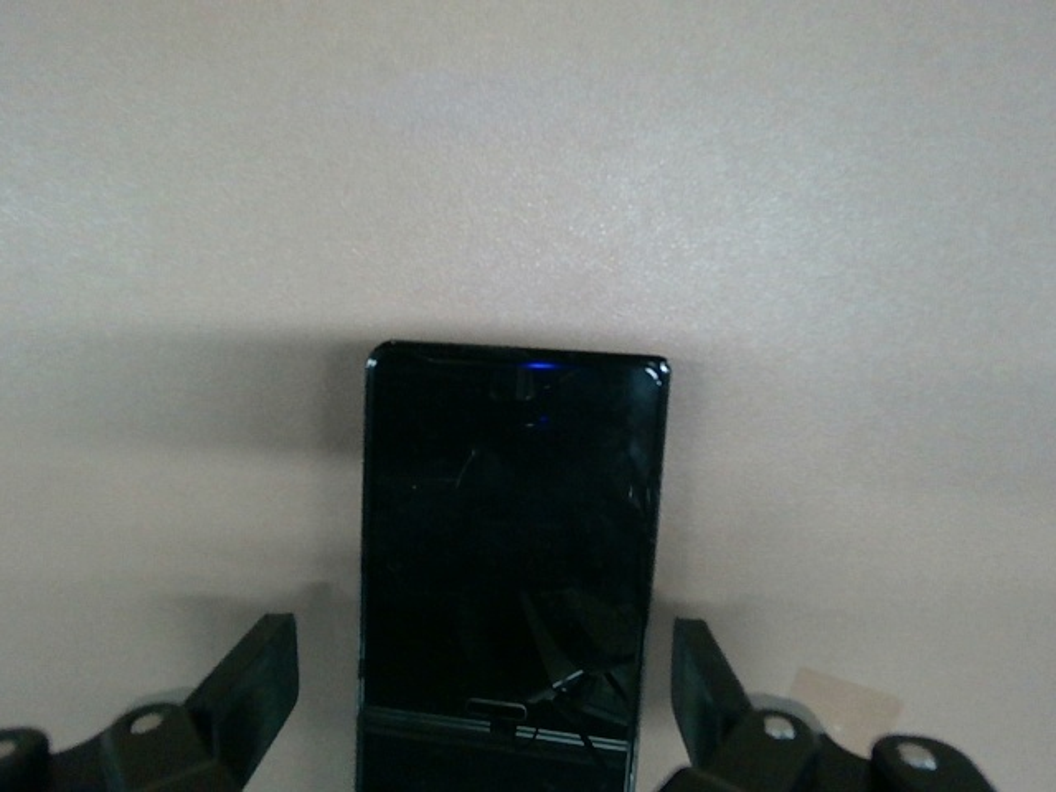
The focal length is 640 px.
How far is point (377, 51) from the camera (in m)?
0.149
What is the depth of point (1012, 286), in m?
0.152
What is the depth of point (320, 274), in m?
0.156
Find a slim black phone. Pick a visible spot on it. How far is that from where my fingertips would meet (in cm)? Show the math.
Where the fingertips would meet: pixel (490, 631), depth ≈ 16.4 cm
Slim black phone: pixel (512, 461), depth ≈ 14.4 cm
Ahead = object depth - fingertip depth = 14.4 - 16.4 = -2.0 cm
Right of the fingertips ≈ 0.6 cm
Down from the fingertips ≈ -4.6 cm
Straight-line distance = √(ahead² + right² + down²) = √((-2.0)² + 0.6² + (-4.6)²) = 5.1 cm
